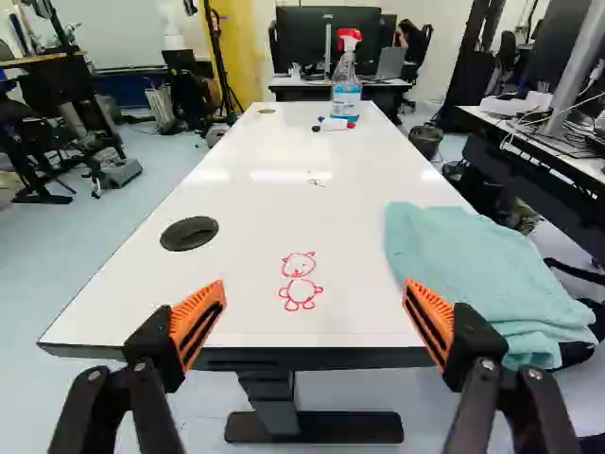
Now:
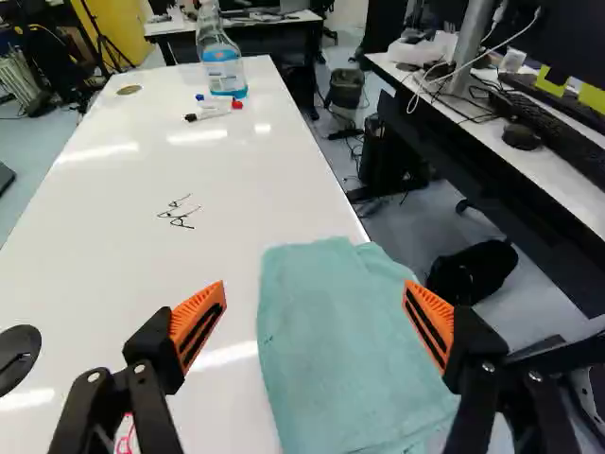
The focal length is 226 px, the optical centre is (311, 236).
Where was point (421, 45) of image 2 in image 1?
[513, 101]
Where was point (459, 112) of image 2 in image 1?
[556, 148]
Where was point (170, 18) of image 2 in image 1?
[290, 75]
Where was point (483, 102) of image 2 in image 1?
[580, 145]
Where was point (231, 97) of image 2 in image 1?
[346, 120]
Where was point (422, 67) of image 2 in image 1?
[514, 116]
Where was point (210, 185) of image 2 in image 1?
[336, 165]
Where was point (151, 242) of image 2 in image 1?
[296, 188]
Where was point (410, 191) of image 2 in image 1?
hidden
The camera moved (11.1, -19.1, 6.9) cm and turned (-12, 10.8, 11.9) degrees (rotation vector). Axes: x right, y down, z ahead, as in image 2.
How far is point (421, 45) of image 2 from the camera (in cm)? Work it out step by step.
Match in image 1: (513, 101)
Lens distortion: too large to triangulate
Depth by eye ≈ 80.2 cm
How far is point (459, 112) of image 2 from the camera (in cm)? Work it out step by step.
Match in image 1: (556, 148)
Lens distortion: too large to triangulate
Depth by eye ≈ 61.4 cm
